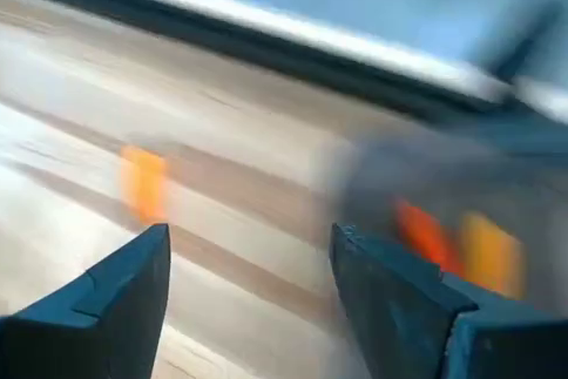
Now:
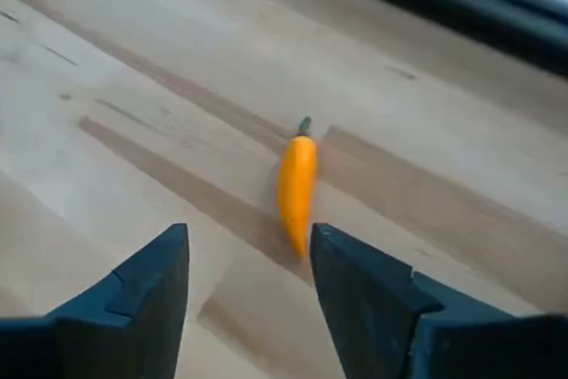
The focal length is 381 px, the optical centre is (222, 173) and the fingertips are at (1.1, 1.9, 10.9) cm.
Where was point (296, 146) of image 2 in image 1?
[159, 162]
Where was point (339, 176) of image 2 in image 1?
[191, 180]
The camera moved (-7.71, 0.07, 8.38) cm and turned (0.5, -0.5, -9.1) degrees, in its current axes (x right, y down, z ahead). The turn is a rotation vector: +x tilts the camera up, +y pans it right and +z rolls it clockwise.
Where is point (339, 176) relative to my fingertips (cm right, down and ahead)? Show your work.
Match in image 1: (191, 180)
Lens distortion: small
Without the rotation = (191, 180) rotated by (-0.5, 0.5, 9.1) degrees = (193, 179)
Parallax in x = 193 − 339 = -146 px
Pixels from centre = 193 − 222 = -29 px
Depth = (focal length × move right − pixels from centre × move ahead) / parallax = (381 × (-7.71) − (-29) × 8.38) / (-146) = (-2937.51 − (-243.02)) / (-146) = -2694.49 / (-146) = 18.5 cm
Right of the camera = (x − centre x) × depth / focal length = (339 − 222) × 18.5 / 381 = 5.7 cm
Down from the camera = (y − centre y) × depth / focal length = (176 − 173) × 18.5 / 381 = 0.1 cm
From the fingertips = (right, down, depth) − fingertips = (5.7, 0.1, 18.5) − (1.1, 1.9, 10.9) = (4.6, -1.8, 7.6) cm
Would the fingertips close on that exact spot? no
